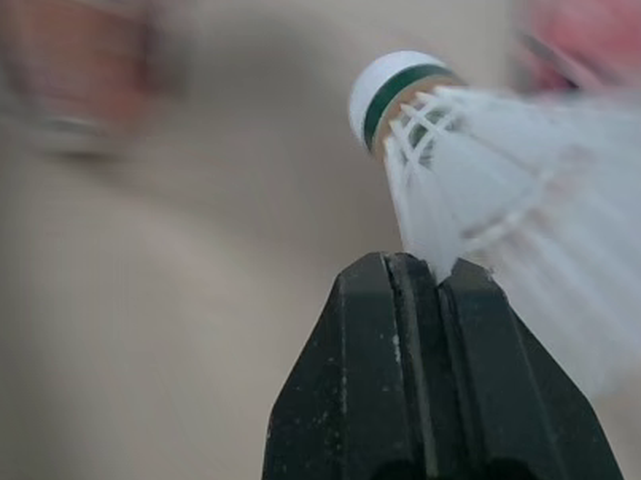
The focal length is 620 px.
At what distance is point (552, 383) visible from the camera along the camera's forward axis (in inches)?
2.55

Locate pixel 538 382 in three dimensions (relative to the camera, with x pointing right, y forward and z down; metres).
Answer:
(0.023, 0.064, 0.015)

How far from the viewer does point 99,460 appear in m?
0.182

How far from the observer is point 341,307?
7.5 cm

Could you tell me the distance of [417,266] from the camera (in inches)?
3.29

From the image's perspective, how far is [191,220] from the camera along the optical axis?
0.254m

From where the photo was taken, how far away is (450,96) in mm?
137

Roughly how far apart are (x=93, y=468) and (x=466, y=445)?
0.150m

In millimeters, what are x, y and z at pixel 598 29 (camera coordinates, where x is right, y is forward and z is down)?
(124, 269, -94)

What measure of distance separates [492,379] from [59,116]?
0.779 ft

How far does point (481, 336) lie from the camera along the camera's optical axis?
0.068m

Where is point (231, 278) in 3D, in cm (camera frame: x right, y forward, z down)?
(-3.2, 23.2, 1.4)

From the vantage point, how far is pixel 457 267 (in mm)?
83

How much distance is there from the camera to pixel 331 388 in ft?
0.214
